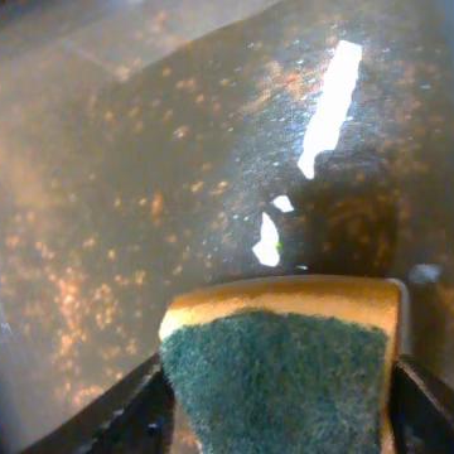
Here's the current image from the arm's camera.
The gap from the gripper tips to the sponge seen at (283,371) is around 1.1 cm.
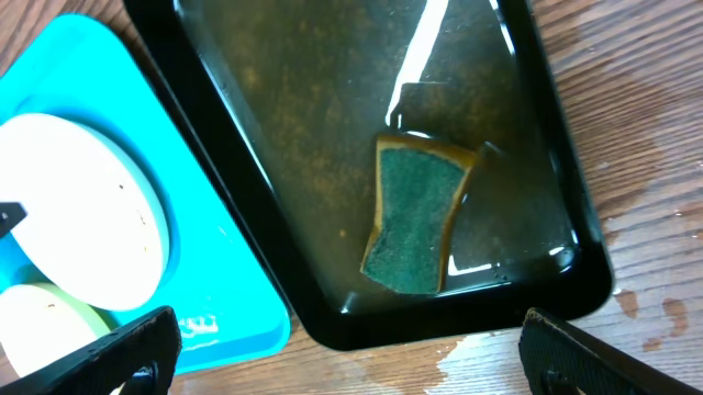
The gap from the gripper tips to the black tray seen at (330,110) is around 15.7 cm.
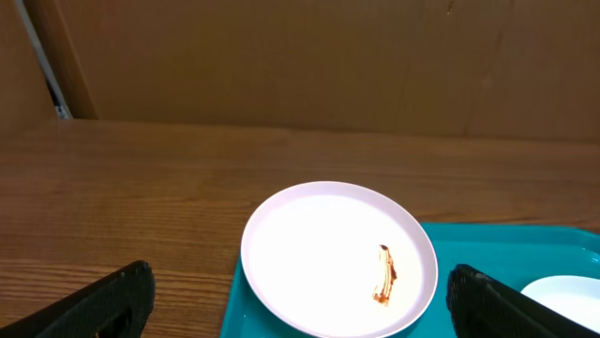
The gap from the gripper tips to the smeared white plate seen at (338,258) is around 22.5 cm.
